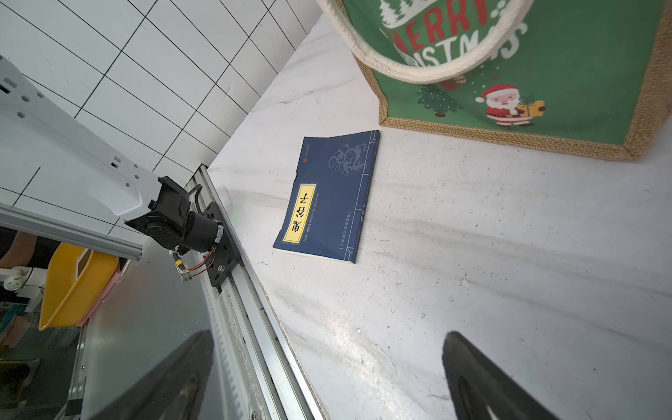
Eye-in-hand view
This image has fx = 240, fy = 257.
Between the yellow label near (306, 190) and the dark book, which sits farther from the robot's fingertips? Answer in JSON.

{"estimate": "yellow label"}

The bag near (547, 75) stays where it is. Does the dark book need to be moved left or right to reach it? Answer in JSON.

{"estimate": "right"}

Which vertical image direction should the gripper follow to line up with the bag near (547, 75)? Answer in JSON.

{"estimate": "up"}

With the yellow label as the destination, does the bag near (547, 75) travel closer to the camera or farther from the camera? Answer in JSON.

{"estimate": "farther"}

